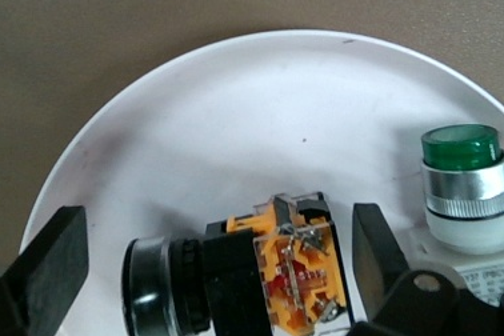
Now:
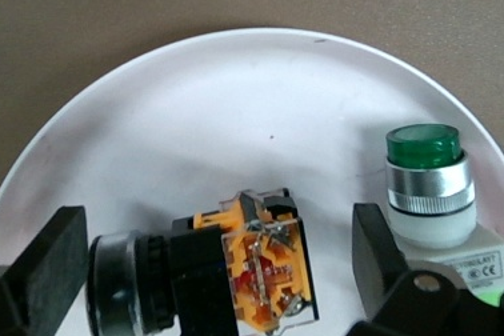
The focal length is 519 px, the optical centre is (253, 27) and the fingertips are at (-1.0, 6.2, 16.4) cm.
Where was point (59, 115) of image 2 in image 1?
[93, 121]
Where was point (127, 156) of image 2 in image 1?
[161, 161]
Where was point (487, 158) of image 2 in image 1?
out of view
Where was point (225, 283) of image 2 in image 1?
[258, 287]
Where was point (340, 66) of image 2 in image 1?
[371, 66]
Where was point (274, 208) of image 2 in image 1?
[306, 212]
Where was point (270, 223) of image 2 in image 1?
[302, 227]
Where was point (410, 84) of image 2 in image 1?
[445, 84]
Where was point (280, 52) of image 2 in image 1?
[310, 54]
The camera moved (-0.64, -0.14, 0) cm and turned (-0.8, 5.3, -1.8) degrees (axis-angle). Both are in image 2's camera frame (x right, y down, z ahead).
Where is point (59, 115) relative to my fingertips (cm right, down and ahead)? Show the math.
Match in image 1: (93, 121)
Lens distortion: small, but there's too little parallax to triangulate reliably
Depth by eye ≈ 15.7 cm
Right of the camera = (x - centre x) · depth / focal length = (59 - 253) · 15.7 / 519 = -5.9 cm
Down from the camera = (y - centre y) · depth / focal length = (115 - 27) · 15.7 / 519 = 2.7 cm
Offset = (right, down, depth) - fingertips = (-5.9, 2.7, 15.7) - (-1.0, 6.2, 16.4) = (-4.9, -3.5, -0.7) cm
Is that point where the fingertips would close? no
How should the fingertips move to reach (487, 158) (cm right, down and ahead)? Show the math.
Match in image 1: out of view, so can't triangulate
Depth by eye ≈ 16.8 cm
Right of the camera = (x - centre x) · depth / focal length = (487 - 253) · 16.8 / 519 = 7.6 cm
Down from the camera = (y - centre y) · depth / focal length = (158 - 27) · 16.8 / 519 = 4.2 cm
Offset = (right, down, depth) - fingertips = (7.6, 4.2, 16.8) - (-1.0, 6.2, 16.4) = (8.6, -2.0, 0.4) cm
Is that point where the fingertips would close? no
